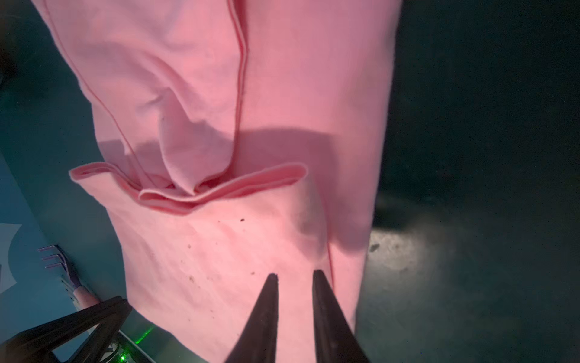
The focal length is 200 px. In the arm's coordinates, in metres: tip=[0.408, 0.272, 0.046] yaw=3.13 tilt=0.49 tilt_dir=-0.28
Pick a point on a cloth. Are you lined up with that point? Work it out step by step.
Cloth: at (236, 95)
Going straight down, the gripper lands at: (302, 260)
Error right in the picture: about -0.034 m
Error up in the picture: about 0.079 m
Picture right, in the arm's axes = (cos(yaw), sin(yaw)) = (cos(3.13), sin(3.13)) = (-1.000, 0.012)
Picture up, in the arm's axes = (-sin(yaw), cos(yaw)) = (-0.012, -1.000)
Move = error right * picture right + error up * picture up = -0.034 * (-1.000, 0.012) + 0.079 * (-0.012, -1.000) = (0.033, -0.079) m
New position = tip + move = (0.408, 0.272) + (0.033, -0.079) = (0.441, 0.193) m
Distance to move = sqrt(0.033^2 + (-0.079)^2) = 0.086 m
Lined up (within 0.02 m)? 0.086 >= 0.02, so no
